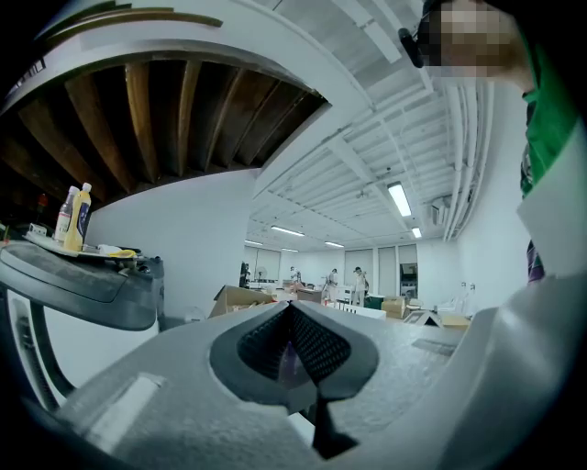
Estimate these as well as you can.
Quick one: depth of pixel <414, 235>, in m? The z-distance from the camera to pixel <414, 235> is 3.852 metres.
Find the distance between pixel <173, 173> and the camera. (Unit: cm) Measured from the camera, pixel <173, 173> is 108.6 centimetres away.
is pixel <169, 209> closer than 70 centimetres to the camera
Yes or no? no
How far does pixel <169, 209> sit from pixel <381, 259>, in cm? The real-world distance between pixel <381, 259> and pixel <169, 209> is approximately 591.8 centimetres.
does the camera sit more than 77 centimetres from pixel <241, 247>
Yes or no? yes
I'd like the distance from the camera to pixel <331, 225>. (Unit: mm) From the viewpoint of this photo, pixel <331, 225> is 3930 millimetres away.
